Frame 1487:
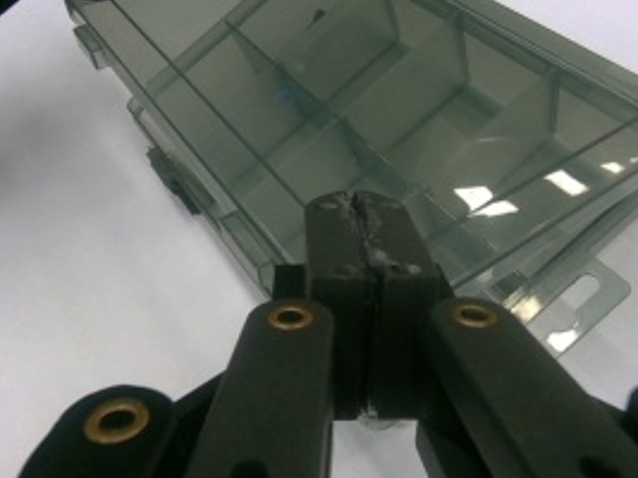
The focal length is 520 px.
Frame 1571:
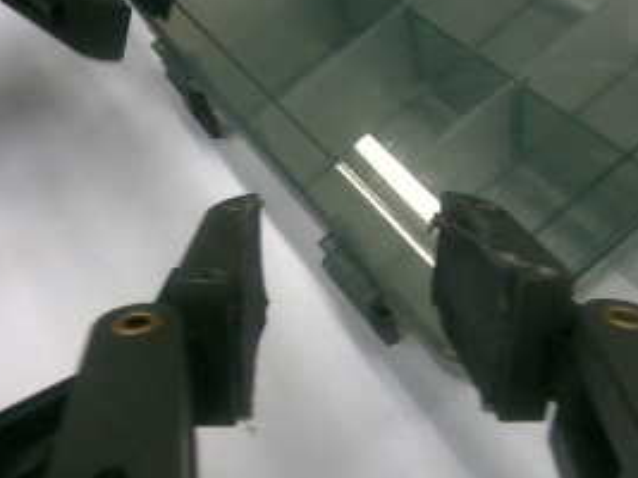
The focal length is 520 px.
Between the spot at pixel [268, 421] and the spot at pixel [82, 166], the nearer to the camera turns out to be the spot at pixel [268, 421].
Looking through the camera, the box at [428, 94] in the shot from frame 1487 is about 23.1 centimetres away.
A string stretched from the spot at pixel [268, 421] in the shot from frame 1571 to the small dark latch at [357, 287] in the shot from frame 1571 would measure 5.8 centimetres.
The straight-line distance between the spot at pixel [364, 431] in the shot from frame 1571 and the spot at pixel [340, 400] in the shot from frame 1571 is 1.2 centimetres.
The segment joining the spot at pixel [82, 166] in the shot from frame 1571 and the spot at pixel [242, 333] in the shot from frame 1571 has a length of 20.1 centimetres.
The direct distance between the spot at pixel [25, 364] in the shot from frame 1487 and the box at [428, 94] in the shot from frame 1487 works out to 23.9 centimetres.
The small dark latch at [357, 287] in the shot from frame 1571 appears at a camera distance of 14.1 centimetres.
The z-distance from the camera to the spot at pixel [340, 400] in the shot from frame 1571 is 16.1 centimetres.
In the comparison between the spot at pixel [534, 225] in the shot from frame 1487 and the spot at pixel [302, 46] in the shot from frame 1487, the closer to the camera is the spot at pixel [534, 225] in the shot from frame 1487.
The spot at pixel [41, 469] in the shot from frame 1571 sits 6.2 centimetres from the camera.
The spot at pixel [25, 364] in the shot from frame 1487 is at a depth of 26.2 centimetres.
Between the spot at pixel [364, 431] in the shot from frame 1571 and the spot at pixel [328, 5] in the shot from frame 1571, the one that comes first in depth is the spot at pixel [364, 431] in the shot from frame 1571.
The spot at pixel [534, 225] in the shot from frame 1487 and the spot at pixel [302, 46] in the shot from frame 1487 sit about 13.7 centimetres from each other.
